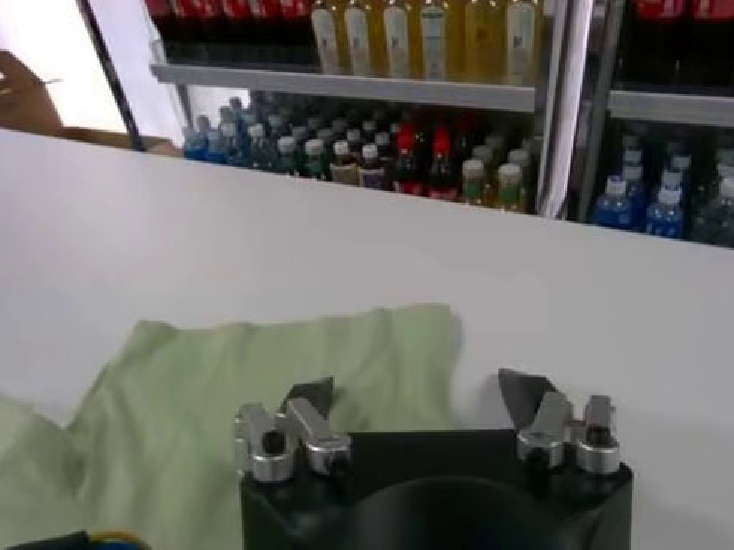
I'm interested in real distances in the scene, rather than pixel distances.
The point at (71,24) and the point at (184,489) are 2627 millimeters apart.
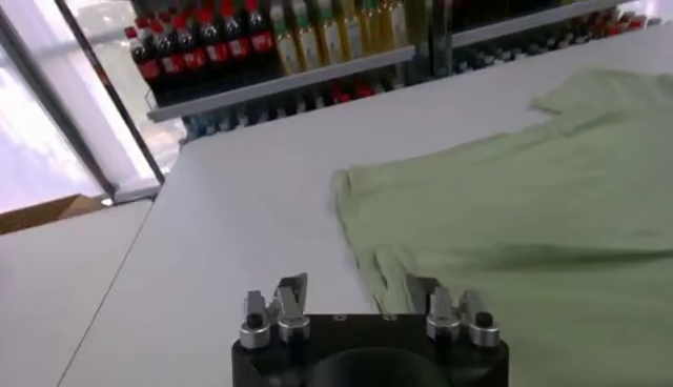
The point at (621,333) and the point at (419,51) are 1043 millimeters apart.
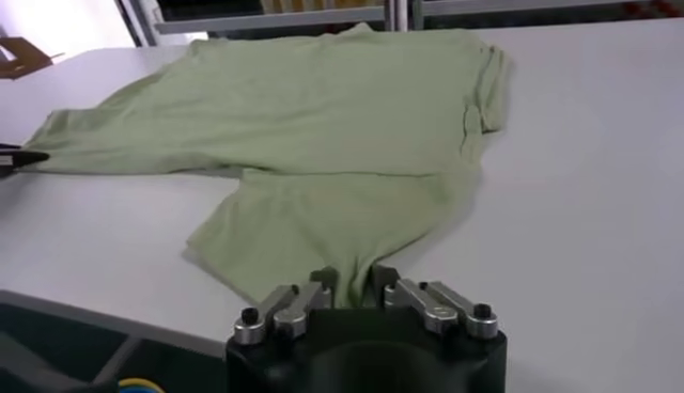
The point at (606,163) and the point at (17,254) are 506 millimeters apart.
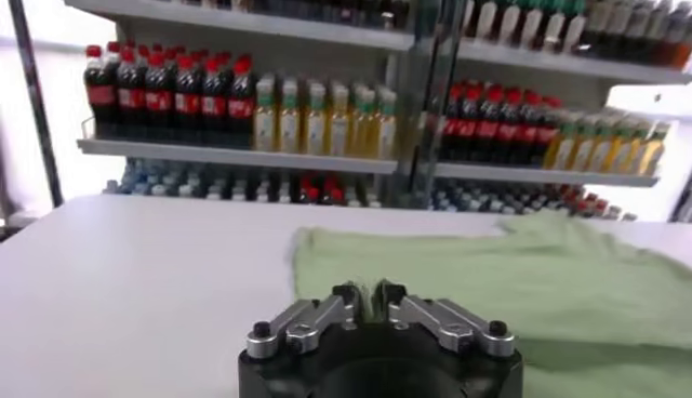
The point at (200,41) and the point at (599,182) are 1450 millimeters apart.
